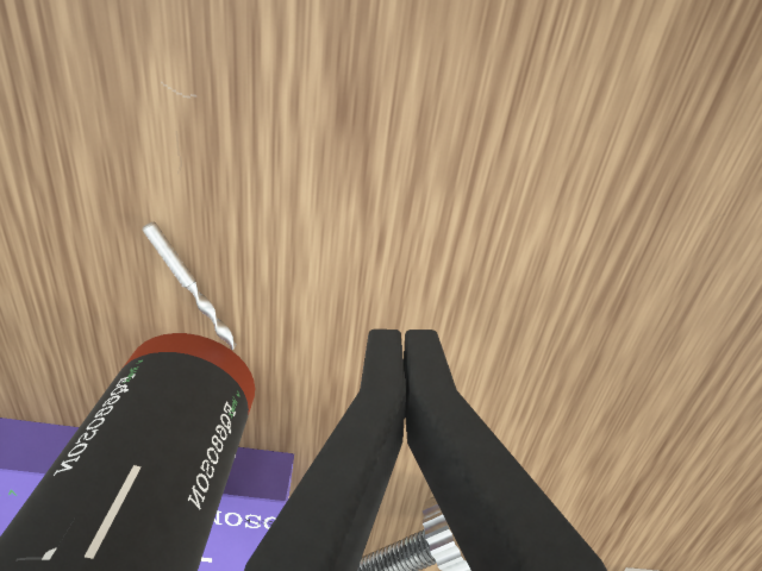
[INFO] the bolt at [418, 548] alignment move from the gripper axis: right: 17 mm / down: 187 mm
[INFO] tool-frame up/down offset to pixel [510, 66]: up: 73 mm
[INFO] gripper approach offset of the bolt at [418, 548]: 56 mm
